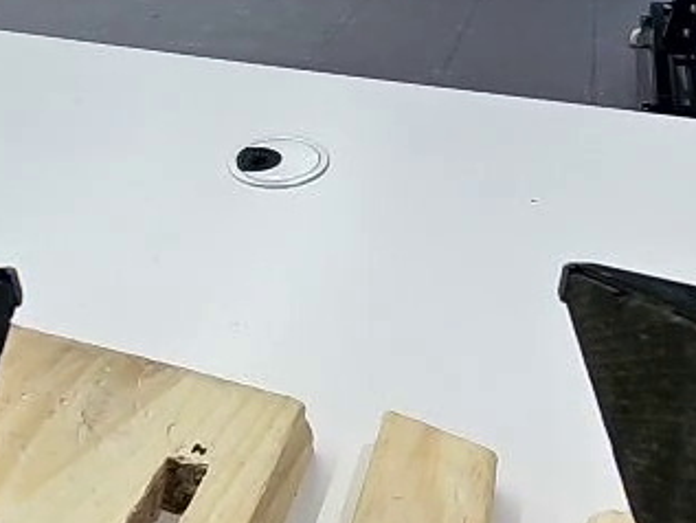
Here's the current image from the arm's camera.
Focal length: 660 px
What distance separates the point at (x=187, y=460) from the camera? Approximately 191 mm
What distance separates the point at (x=196, y=286) from the camera? Approximately 293 mm
What distance separates the point at (x=578, y=128) from the camera? Approximately 414 mm
What distance separates the point at (x=249, y=502) from the camera? Approximately 182 mm
